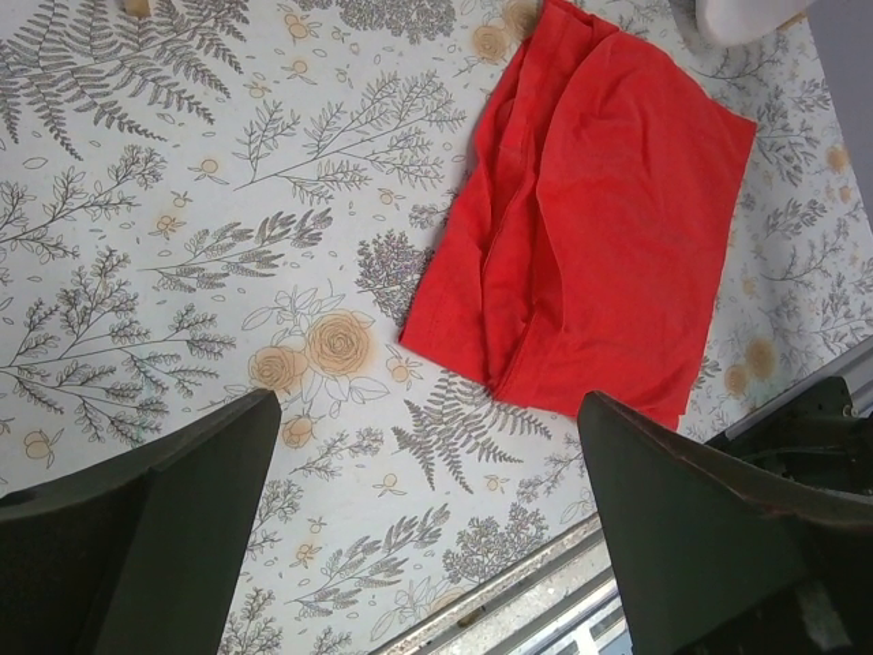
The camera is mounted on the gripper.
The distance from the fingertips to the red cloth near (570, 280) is 0.250 m.
